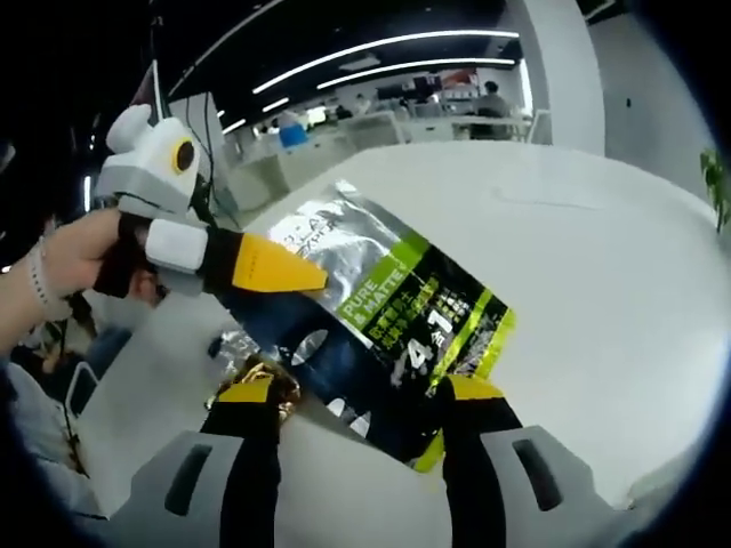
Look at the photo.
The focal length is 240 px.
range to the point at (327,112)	404.1 cm
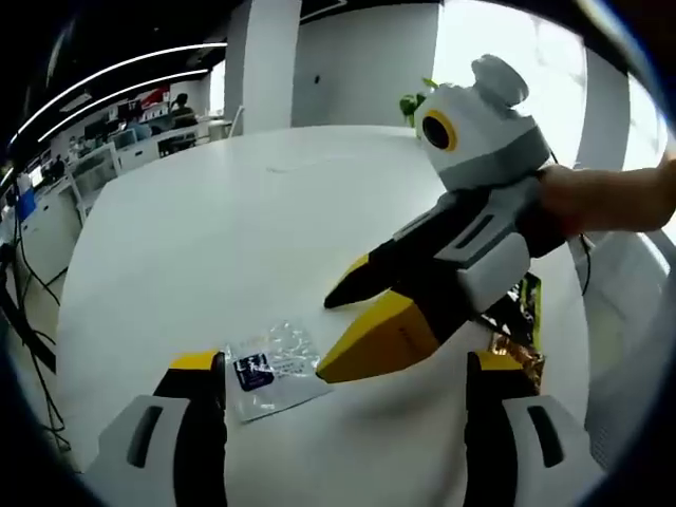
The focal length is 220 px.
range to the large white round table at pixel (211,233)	22.9 cm
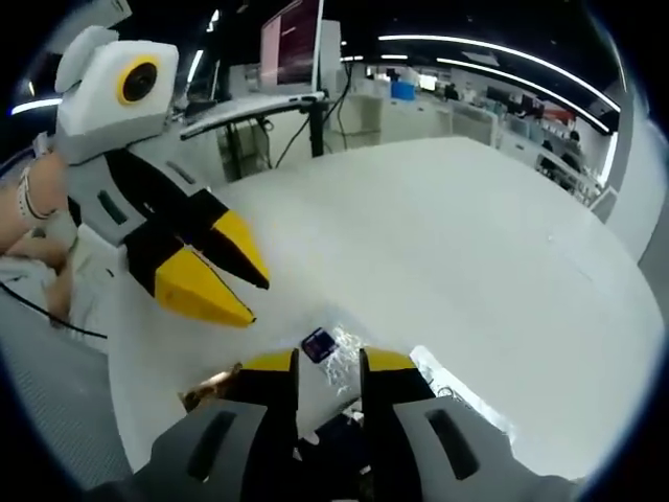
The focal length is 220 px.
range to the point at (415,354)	14.1 cm
